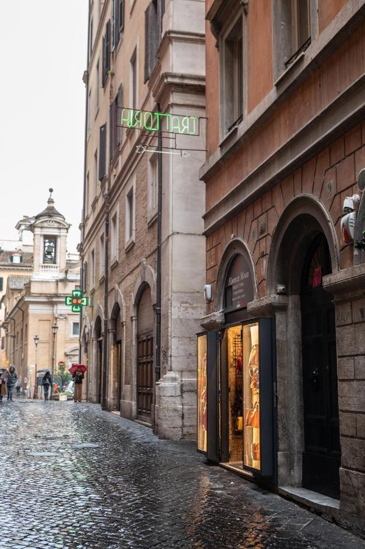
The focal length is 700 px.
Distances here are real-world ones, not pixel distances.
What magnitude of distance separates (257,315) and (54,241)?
46.9 metres

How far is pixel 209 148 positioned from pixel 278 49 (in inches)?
132

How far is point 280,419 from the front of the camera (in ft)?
27.4

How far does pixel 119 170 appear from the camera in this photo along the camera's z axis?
74.1 feet

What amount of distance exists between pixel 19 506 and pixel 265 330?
11.3 feet

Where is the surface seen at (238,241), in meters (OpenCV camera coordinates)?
(0.81, -0.47, 10.16)

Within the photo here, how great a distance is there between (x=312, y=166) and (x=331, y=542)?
3837 millimetres

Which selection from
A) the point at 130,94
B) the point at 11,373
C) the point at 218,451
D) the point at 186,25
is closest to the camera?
the point at 218,451

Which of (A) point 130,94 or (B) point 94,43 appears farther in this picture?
(B) point 94,43

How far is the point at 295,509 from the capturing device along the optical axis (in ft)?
24.3

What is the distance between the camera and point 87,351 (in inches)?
1257

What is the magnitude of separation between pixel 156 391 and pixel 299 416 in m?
7.13

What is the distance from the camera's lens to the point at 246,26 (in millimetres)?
10000

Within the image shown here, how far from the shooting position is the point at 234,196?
33.8ft

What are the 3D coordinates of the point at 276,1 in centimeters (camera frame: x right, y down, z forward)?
(118, -344, 884)

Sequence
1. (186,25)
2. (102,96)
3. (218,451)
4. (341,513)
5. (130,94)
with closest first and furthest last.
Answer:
1. (341,513)
2. (218,451)
3. (186,25)
4. (130,94)
5. (102,96)

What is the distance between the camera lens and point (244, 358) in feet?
30.8

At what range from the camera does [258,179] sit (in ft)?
30.5

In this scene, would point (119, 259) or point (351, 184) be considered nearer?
point (351, 184)

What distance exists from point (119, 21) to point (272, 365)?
722 inches

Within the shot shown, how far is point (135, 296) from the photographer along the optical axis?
63.0 ft

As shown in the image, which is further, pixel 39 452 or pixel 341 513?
pixel 39 452

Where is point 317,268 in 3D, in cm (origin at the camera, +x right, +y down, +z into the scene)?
(158, -7, 820)
